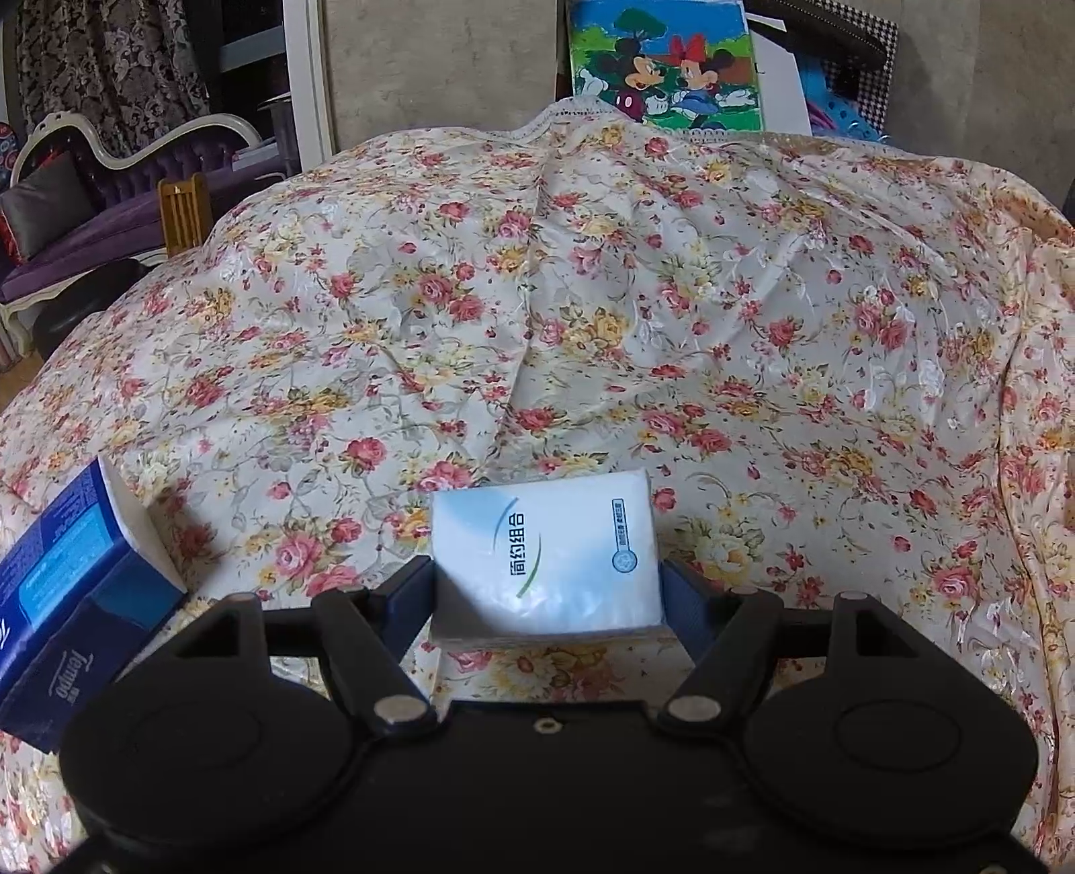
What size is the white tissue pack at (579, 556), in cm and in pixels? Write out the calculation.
True size ≈ 6.0 cm
Edges: (437, 569), (656, 550)
Apparent size = √((656 − 437)² + (569 − 550)²) = 220 px
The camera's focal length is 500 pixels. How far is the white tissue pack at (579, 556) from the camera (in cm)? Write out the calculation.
Depth = focal length × true size ÷ apparent size = 500 × 6.0 ÷ 220 = 13.6 cm
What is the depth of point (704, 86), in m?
0.494
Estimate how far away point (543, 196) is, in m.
0.387
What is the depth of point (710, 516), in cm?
24.1
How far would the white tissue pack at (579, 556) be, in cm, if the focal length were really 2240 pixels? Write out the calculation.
Depth = focal length × true size ÷ apparent size = 2240 × 6.0 ÷ 220 = 61.1 cm
